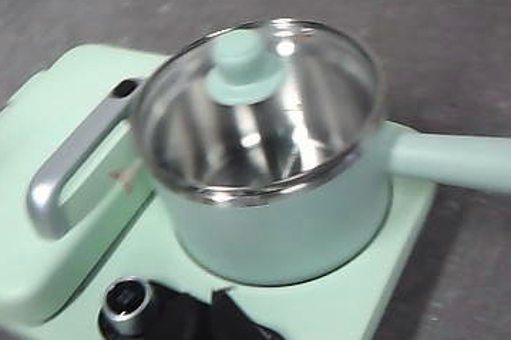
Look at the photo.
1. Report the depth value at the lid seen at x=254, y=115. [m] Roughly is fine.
Estimated at 0.41 meters.
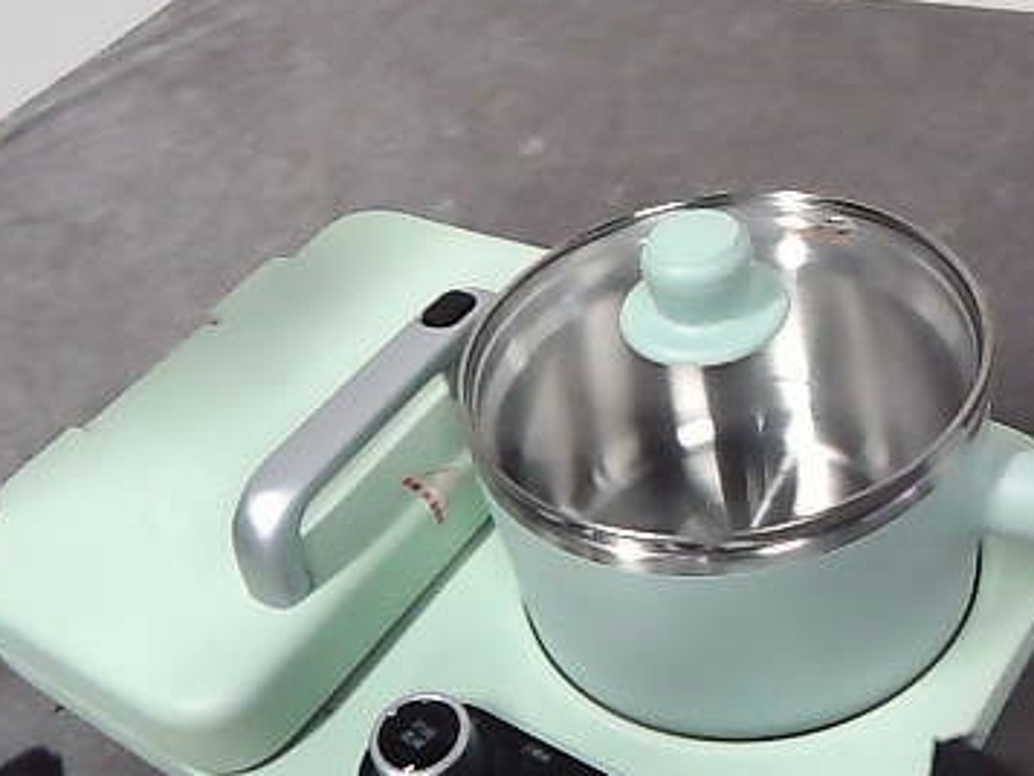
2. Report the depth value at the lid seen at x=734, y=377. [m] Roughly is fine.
Estimated at 0.40 meters.
